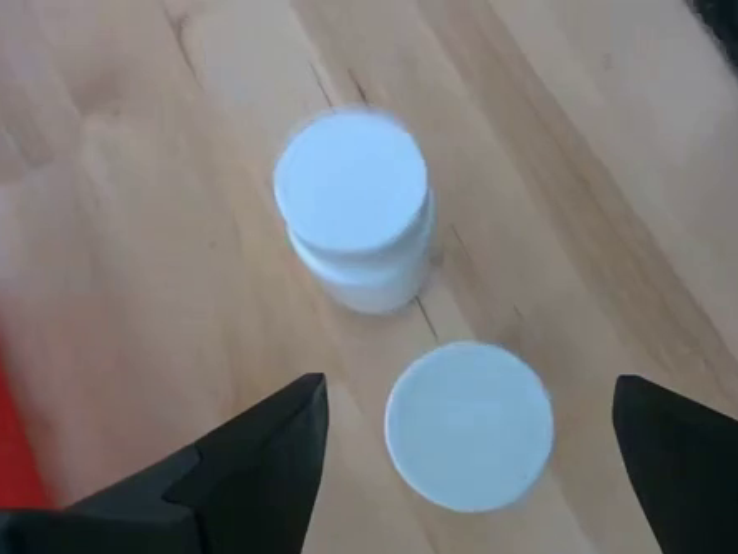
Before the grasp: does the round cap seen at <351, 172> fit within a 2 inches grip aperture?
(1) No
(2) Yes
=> 2
